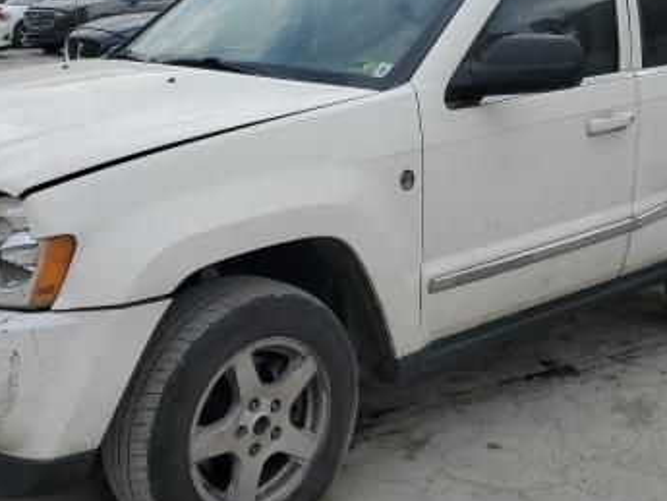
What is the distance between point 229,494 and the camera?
2.95 m

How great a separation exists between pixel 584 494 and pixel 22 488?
1.78m

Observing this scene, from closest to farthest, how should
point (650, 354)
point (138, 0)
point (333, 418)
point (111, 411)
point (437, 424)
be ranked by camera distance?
point (111, 411) → point (333, 418) → point (437, 424) → point (650, 354) → point (138, 0)

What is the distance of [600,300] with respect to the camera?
4107mm

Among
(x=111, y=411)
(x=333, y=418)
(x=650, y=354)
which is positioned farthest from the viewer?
(x=650, y=354)

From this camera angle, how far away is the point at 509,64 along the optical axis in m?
3.21

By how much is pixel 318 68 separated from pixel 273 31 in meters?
0.38

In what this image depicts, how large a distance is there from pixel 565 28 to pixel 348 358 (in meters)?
1.49

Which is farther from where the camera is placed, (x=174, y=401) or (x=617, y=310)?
(x=617, y=310)

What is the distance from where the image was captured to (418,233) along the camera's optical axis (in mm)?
3234

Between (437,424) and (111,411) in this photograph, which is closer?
(111,411)

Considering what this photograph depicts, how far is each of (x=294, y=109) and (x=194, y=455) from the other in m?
0.99

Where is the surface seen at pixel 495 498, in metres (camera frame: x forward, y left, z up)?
(3.37, -0.51, -0.78)

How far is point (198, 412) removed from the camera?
2.75 m

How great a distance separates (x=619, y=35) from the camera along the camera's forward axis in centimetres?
396

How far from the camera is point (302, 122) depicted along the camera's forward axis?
9.65ft

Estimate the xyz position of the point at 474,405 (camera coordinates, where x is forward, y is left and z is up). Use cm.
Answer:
(409, -54, -59)

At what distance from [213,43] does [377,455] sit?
1.57m

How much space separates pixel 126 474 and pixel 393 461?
1.18 metres

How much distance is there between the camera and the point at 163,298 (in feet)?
8.61

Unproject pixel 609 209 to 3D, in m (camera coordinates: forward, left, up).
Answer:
(3.95, -1.01, 0.15)

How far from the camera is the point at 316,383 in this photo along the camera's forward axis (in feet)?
10.2

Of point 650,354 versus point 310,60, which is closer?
point 310,60
